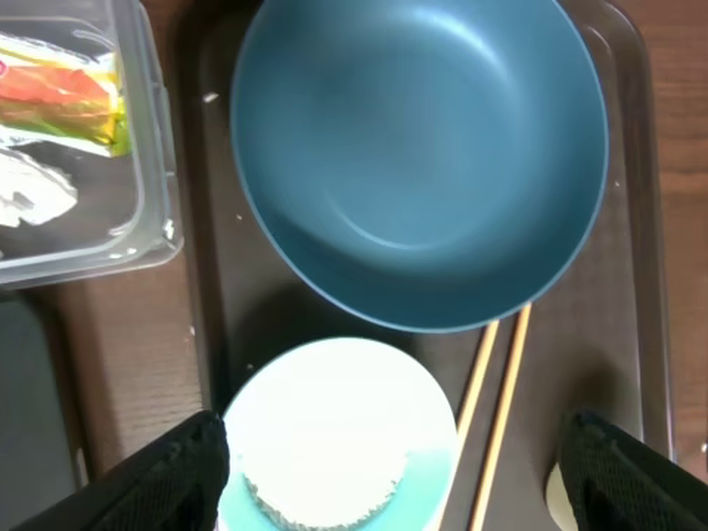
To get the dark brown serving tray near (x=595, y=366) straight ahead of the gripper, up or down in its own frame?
down

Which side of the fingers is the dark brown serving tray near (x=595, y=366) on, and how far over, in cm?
right 14.1 cm

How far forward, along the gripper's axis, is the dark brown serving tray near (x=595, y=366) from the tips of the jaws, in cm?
19.5 cm

